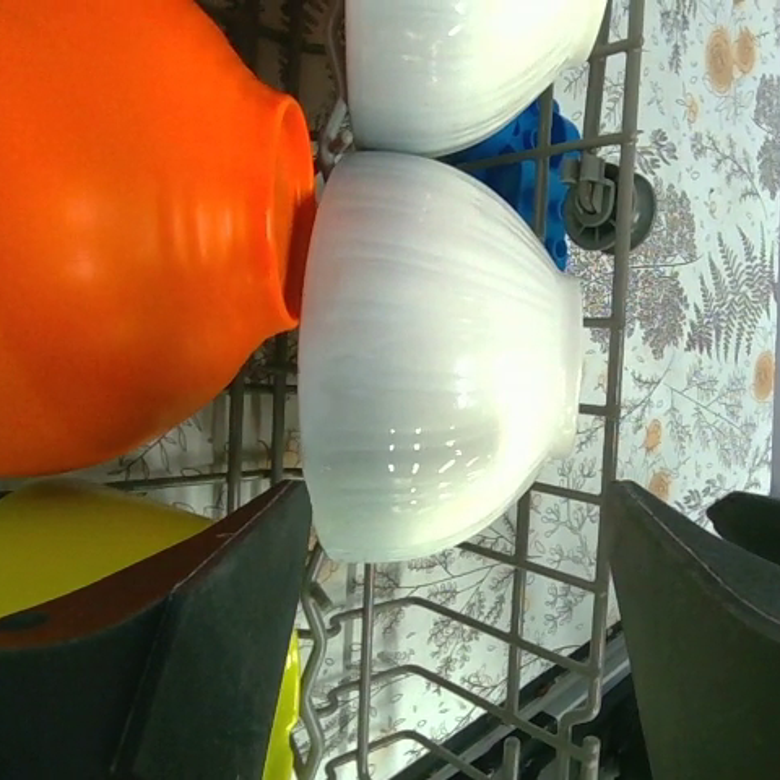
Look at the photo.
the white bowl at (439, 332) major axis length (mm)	100
